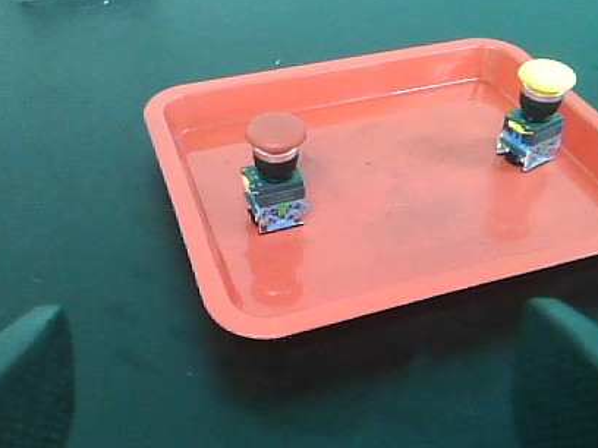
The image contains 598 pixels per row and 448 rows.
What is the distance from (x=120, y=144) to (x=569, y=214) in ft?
1.111

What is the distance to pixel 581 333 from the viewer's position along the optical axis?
0.342ft

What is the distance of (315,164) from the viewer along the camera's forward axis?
0.547m

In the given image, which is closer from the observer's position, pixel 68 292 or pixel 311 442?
pixel 311 442

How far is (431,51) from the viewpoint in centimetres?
62.3

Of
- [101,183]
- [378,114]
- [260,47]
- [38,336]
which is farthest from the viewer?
[260,47]

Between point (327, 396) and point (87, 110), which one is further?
point (87, 110)

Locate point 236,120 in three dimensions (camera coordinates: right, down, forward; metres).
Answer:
(-0.050, -0.084, 0.584)

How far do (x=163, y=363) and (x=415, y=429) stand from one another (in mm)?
142

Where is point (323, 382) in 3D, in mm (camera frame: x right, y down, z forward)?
(13, 87, 407)

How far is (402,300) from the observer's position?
0.409 m

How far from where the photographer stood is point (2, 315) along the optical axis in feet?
1.435

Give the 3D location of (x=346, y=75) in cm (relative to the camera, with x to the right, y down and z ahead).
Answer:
(4.0, -12.5, 60.1)

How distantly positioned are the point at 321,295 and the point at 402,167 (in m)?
0.143

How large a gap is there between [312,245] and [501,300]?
0.407 feet

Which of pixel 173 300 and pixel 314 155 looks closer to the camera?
pixel 173 300

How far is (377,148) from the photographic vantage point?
56.3cm

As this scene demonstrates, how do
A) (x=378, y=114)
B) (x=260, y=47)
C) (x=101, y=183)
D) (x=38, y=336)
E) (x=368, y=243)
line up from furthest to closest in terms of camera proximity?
(x=260, y=47)
(x=378, y=114)
(x=101, y=183)
(x=368, y=243)
(x=38, y=336)

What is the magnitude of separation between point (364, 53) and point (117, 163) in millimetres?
267

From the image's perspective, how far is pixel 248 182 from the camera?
470mm

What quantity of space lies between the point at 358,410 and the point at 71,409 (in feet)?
0.991

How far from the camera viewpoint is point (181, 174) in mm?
487

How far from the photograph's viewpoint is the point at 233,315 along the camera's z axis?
15.77 inches
